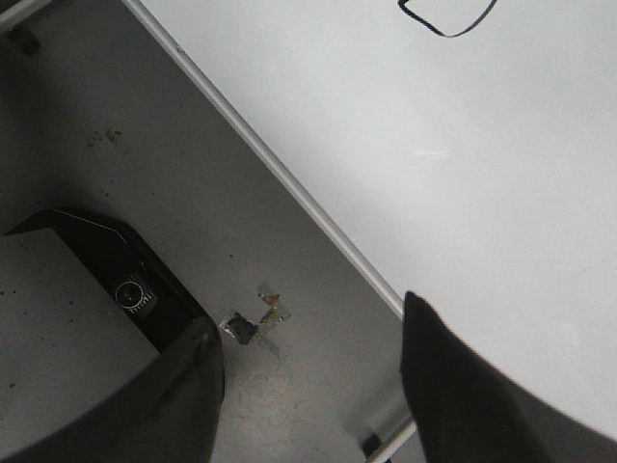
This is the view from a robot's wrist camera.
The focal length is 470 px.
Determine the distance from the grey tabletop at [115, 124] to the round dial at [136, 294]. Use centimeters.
45 centimeters
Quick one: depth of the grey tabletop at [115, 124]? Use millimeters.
1120 millimeters
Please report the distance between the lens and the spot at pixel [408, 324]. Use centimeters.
11 centimeters
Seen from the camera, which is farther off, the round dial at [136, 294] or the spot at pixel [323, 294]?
The spot at pixel [323, 294]
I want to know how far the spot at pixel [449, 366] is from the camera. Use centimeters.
9 centimeters
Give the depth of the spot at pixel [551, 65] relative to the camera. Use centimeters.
27 centimeters
